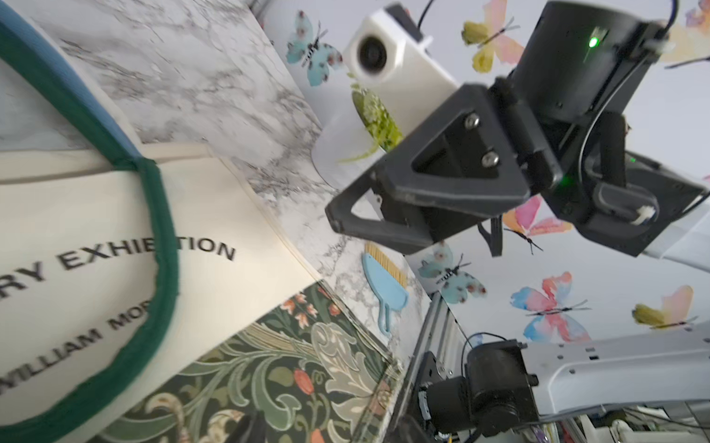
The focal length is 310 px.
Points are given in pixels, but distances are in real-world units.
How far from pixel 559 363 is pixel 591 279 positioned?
355 millimetres

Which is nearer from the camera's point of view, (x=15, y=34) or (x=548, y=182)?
(x=548, y=182)

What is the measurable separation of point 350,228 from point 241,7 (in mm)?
674

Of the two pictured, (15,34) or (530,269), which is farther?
(530,269)

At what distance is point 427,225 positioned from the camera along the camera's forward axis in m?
0.199

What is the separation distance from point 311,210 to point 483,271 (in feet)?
1.352

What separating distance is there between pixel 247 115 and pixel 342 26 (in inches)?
13.05

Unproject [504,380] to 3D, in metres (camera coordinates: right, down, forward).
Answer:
(0.166, 0.169, 0.359)

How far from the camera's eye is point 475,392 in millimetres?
370

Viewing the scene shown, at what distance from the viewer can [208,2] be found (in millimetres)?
551

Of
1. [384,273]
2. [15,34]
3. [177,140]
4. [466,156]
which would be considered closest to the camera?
[466,156]

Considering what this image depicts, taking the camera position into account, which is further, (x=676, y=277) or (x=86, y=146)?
(x=676, y=277)

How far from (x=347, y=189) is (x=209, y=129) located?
290 mm

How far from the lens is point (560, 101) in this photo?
0.699 ft

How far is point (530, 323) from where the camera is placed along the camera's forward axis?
0.684 metres

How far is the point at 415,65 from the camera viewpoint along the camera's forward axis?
199 mm

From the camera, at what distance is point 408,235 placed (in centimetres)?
19.1

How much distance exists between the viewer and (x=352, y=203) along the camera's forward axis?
0.176 meters

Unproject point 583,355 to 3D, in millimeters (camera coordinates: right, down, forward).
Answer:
(243, 137, 355)

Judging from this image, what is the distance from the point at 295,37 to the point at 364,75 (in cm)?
60.1

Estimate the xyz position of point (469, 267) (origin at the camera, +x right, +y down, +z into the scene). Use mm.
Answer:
(241, 95, 699)

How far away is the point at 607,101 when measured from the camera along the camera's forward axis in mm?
217

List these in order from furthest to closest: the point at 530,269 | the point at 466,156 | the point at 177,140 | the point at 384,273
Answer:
1. the point at 530,269
2. the point at 384,273
3. the point at 177,140
4. the point at 466,156
